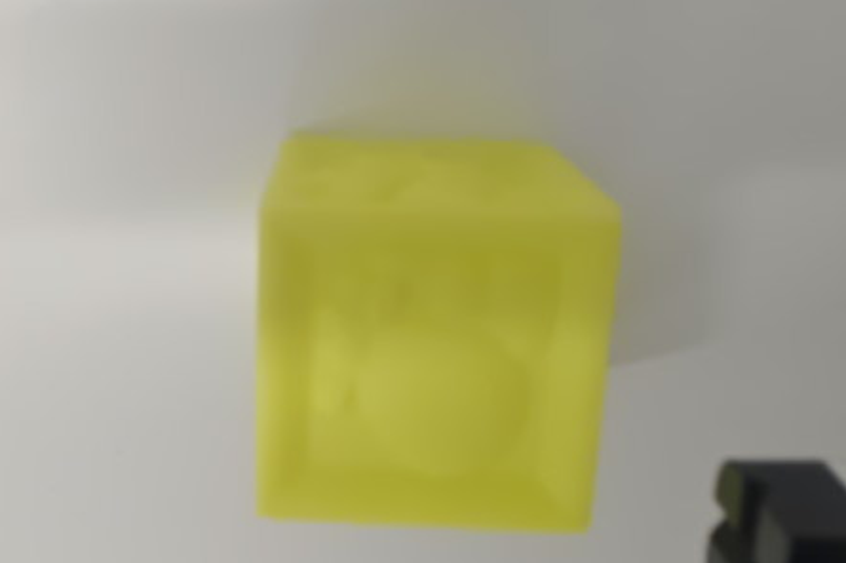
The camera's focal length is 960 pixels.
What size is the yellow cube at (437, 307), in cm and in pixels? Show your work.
Physical size ≈ 7.2 cm
Opposite edges: (431, 523), (443, 141)
Apparent size = √((443 - 431)² + (523 - 141)²) = 382 px
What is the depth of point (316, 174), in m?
0.167
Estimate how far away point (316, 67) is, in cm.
18.8
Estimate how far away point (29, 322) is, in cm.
20.4
